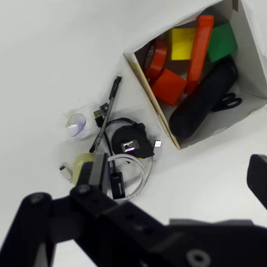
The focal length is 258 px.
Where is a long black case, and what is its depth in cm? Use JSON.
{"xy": [205, 100], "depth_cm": 42.7}
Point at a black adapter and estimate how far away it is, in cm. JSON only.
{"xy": [117, 186], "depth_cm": 52.2}
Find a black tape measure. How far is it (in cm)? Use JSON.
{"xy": [120, 137], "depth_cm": 47.9}
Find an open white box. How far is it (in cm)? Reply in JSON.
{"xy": [255, 71], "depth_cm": 42.5}
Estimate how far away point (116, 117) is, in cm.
49.9
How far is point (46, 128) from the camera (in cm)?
49.0
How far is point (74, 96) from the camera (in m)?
0.48
